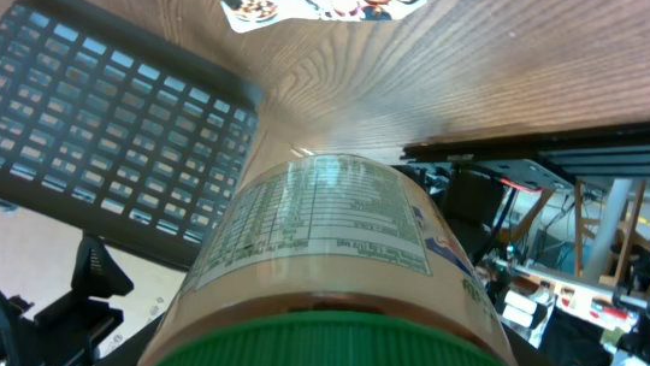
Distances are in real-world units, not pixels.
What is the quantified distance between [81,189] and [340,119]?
346 mm

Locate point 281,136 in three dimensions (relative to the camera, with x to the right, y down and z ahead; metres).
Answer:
(-0.096, -0.102, 0.868)

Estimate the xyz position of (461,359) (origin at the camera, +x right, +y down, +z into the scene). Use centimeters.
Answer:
(2.1, 2.8, 6.0)

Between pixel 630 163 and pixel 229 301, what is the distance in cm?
34.7

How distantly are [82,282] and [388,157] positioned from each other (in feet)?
1.503

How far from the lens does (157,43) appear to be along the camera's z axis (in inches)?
21.55

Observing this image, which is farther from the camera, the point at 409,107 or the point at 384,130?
the point at 384,130

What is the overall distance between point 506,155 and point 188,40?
40.5 cm

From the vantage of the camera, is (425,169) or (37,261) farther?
(37,261)

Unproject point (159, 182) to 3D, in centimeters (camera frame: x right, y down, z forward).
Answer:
(-22.0, -0.1, 52.4)

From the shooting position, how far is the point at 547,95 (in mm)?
281

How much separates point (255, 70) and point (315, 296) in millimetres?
476

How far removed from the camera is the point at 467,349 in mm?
63

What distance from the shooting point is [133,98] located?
52.9 cm

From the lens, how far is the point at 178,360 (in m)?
0.062

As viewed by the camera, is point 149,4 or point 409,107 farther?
point 149,4

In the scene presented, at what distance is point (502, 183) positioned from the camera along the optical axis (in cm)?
45.7

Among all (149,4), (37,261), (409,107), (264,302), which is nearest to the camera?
(264,302)

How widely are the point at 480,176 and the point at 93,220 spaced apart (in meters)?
0.474

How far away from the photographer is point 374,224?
7.9 centimetres

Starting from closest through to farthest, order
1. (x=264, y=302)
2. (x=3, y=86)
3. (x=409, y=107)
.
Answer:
(x=264, y=302) < (x=409, y=107) < (x=3, y=86)

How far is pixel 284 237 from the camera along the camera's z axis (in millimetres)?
78

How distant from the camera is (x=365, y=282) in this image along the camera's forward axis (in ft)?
0.220
